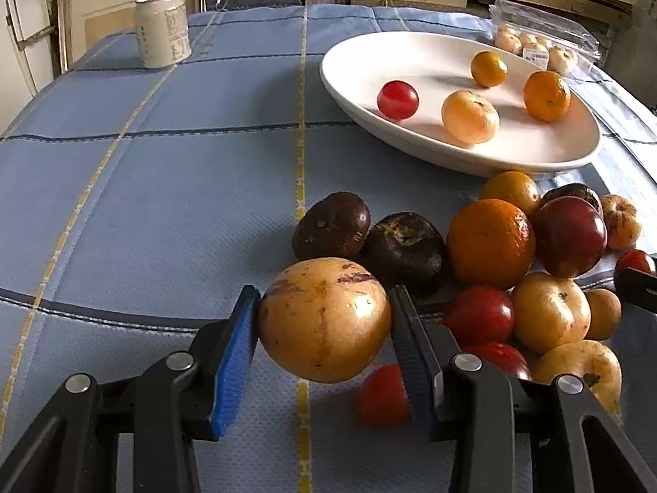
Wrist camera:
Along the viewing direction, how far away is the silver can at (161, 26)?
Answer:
approx. 0.338 metres
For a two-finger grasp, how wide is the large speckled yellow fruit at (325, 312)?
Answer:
approx. 0.041 metres
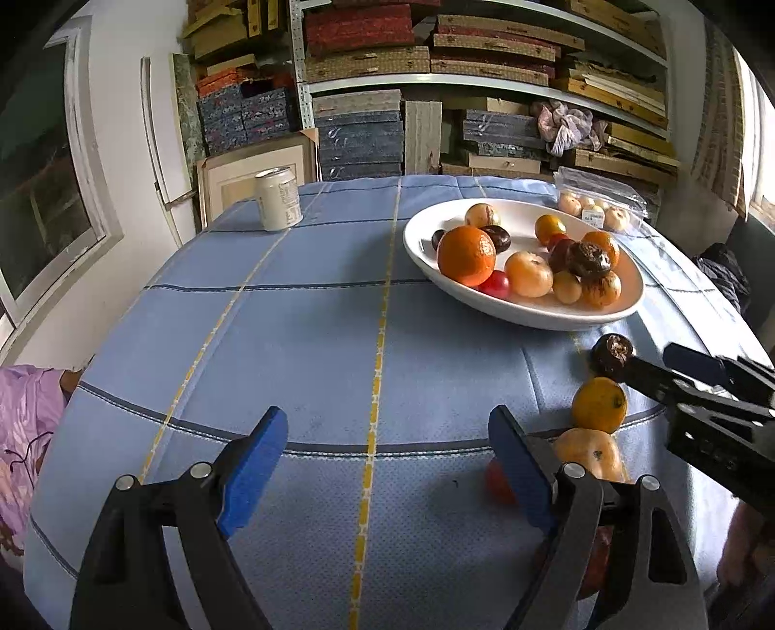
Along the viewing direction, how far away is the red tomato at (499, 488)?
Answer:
approx. 0.123 metres
